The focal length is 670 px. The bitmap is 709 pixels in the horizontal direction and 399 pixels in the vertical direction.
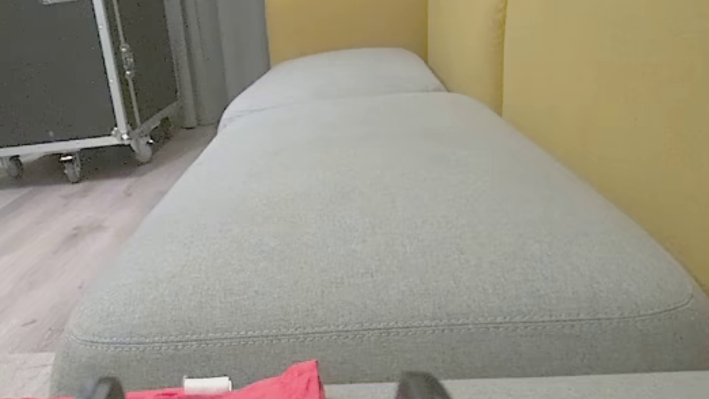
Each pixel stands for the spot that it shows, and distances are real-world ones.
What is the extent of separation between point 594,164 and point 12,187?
7.725 feet

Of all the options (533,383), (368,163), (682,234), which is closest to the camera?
(533,383)

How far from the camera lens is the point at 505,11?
1.55 meters

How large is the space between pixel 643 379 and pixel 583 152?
2.031 ft

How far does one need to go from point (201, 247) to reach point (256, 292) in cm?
11.2

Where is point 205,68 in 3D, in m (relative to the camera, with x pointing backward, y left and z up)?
(-3.572, 0.770, 0.667)

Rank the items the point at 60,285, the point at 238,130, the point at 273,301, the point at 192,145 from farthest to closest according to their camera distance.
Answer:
1. the point at 192,145
2. the point at 60,285
3. the point at 238,130
4. the point at 273,301

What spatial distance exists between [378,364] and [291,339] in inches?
2.75

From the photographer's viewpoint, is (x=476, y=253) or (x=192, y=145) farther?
(x=192, y=145)

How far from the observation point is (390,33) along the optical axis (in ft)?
8.88

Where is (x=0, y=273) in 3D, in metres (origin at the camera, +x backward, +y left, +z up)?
(-1.650, 0.927, -0.180)

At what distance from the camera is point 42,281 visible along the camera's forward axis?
1572 mm

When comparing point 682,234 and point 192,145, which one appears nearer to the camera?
point 682,234

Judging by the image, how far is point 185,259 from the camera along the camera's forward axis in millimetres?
616

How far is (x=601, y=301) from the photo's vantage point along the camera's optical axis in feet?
1.76

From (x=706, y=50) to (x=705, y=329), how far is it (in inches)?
9.98

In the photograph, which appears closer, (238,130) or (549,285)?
(549,285)

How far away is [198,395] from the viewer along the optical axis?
0.35 metres

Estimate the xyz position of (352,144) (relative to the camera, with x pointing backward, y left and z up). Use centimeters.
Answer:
(-99.3, 0.6, 7.5)

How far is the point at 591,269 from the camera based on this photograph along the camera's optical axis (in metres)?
0.57

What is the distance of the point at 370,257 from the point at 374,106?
786 millimetres

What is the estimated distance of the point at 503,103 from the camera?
156.7cm

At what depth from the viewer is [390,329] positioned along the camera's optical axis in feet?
1.70
